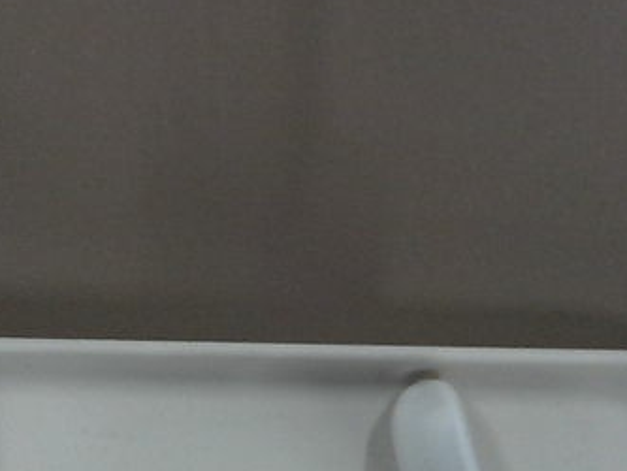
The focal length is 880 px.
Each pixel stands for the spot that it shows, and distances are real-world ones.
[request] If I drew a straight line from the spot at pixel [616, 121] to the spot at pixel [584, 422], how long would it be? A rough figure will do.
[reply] ~3 inches
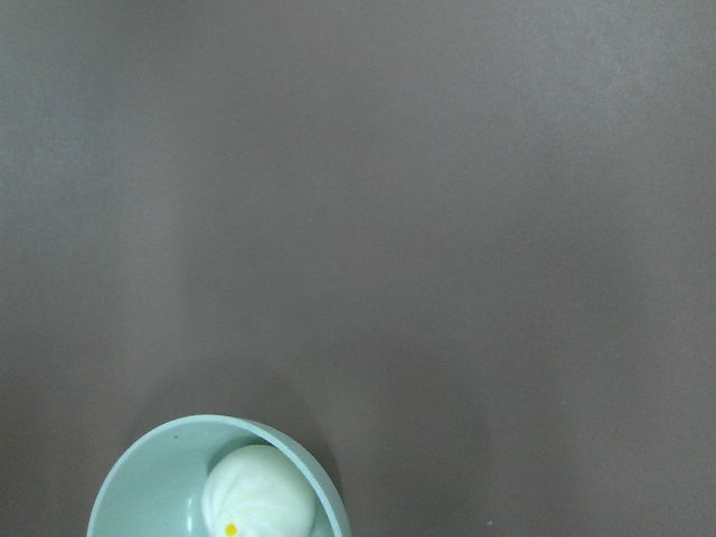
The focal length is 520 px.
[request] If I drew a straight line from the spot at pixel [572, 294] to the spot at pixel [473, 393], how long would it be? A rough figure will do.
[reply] ~3 inches
